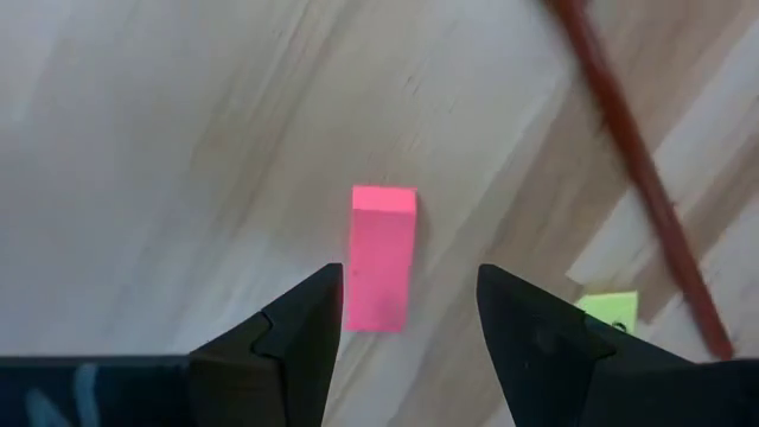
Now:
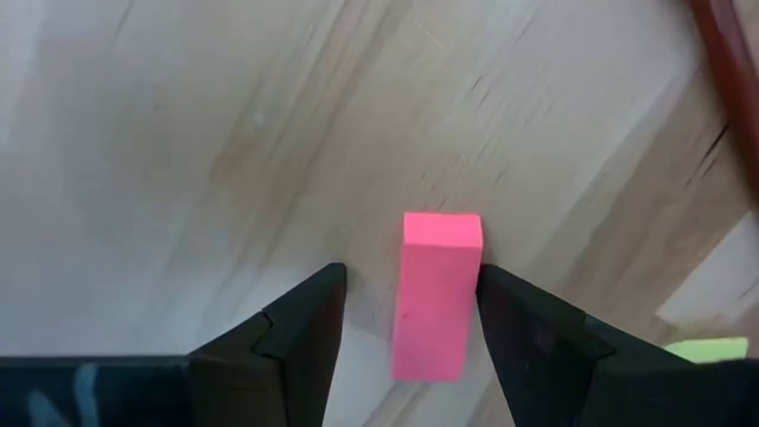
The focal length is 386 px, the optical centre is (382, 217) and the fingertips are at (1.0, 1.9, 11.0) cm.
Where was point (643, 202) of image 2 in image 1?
[547, 180]
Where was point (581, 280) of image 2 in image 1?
[502, 245]
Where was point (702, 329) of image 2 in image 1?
[604, 286]
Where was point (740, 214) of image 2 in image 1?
[623, 190]
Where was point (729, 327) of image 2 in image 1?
[626, 285]
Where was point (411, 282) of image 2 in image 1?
[359, 242]
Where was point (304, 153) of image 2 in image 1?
[271, 136]
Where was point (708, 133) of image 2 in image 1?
[590, 126]
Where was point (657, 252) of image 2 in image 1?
[562, 222]
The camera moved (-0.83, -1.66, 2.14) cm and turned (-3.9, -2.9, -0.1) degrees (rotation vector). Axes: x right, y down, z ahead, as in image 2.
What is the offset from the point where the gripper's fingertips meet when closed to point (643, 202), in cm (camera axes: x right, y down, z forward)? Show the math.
In image 1: (547, 180)
Lens distortion: small
Without the rotation = (547, 180) rotated by (3.9, 2.9, 0.1) degrees = (572, 152)
Disparity in x = 572 − 643 = -71 px
Pixels from centre = 572 − 382 = 190 px
Depth = (focal length × move right − pixels from centre × move ahead) / disparity = (386 × (-0.83) − 190 × 2.14) / (-71) = (-320.38 − 406.6) / (-71) = -726.98 / (-71) = 10.2 cm
Right of the camera = (x − centre x) × depth / focal length = (643 − 382) × 10.2 / 386 = 6.9 cm
Down from the camera = (y − centre y) × depth / focal length = (202 − 217) × 10.2 / 386 = -0.4 cm
From the fingertips = (right, down, depth) − fingertips = (6.9, -0.4, 10.2) − (1.0, 1.9, 11.0) = (5.9, -2.3, -0.8) cm
If I closed now, would that point be between the fingertips? no
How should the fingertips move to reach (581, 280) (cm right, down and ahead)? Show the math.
In image 1: (502, 245)
Lens distortion: small
Without the rotation = (502, 245) rotated by (3.9, 2.9, 0.1) degrees = (523, 219)
Disparity in y = 219 − 280 = -61 px
Pixels from centre = 219 − 217 = 2 px
Depth = (focal length × move down − pixels from centre × move ahead) / disparity = (386 × (-1.66) − 2 × 2.14) / (-61) = (-640.76 − 4.28) / (-61) = -645.04 / (-61) = 10.6 cm
Right of the camera = (x − centre x) × depth / focal length = (581 − 382) × 10.6 / 386 = 5.5 cm
Down from the camera = (y − centre y) × depth / focal length = (280 − 217) × 10.6 / 386 = 1.7 cm
From the fingertips = (right, down, depth) − fingertips = (5.5, 1.7, 10.6) − (1.0, 1.9, 11.0) = (4.5, -0.2, -0.4) cm
If I closed now, would that point be between the fingertips? maybe
